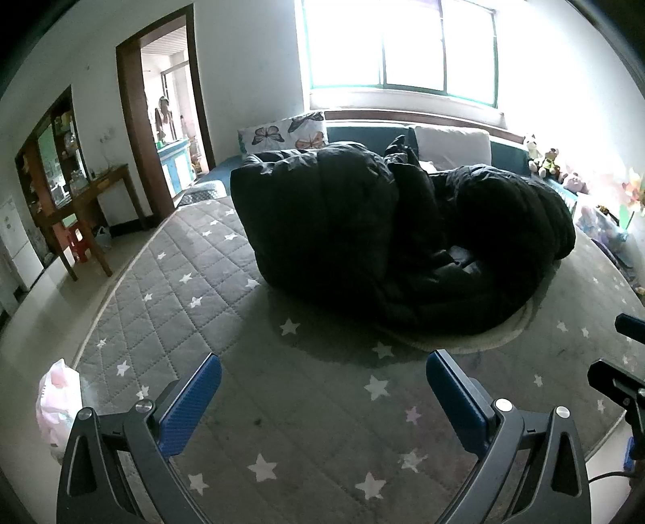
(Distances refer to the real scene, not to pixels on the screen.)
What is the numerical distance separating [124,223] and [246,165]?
10.328 feet

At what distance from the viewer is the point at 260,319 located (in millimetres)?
318

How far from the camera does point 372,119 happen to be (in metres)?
1.89

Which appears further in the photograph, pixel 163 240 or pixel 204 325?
pixel 163 240

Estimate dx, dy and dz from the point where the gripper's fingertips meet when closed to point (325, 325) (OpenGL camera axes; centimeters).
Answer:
(0.3, -2.5, -17.5)

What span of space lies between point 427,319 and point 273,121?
2034mm

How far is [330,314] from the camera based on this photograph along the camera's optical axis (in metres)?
0.32

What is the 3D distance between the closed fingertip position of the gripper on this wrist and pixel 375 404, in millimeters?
143

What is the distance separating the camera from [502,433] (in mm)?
50

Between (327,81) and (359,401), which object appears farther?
(327,81)

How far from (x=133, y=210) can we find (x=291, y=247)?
2.99 meters

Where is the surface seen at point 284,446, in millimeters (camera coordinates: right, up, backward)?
(-37, -162, -196)

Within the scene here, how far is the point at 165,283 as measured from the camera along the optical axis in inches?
15.44

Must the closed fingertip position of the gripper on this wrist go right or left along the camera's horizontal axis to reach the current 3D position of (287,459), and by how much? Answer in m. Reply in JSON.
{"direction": "left", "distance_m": 0.032}

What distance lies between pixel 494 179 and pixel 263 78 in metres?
2.03

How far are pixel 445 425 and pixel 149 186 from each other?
2.92 metres

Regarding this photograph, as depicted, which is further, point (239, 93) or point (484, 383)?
point (239, 93)

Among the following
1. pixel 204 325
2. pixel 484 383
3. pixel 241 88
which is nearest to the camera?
pixel 484 383

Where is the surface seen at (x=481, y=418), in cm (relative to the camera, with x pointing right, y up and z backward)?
(5.3, -4.7, -6.0)

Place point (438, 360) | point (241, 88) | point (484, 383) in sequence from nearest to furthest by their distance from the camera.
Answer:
1. point (438, 360)
2. point (484, 383)
3. point (241, 88)

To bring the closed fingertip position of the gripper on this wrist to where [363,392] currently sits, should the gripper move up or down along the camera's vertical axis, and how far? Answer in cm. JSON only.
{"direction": "down", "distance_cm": 8.4}

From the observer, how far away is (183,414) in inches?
2.84

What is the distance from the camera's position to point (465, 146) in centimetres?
155.0

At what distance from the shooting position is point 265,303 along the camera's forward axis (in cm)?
33.9

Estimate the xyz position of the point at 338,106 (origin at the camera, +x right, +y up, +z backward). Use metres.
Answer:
(0.160, 1.716, -2.084)

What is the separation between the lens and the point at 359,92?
200.0 cm

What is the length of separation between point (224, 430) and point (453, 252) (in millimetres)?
362
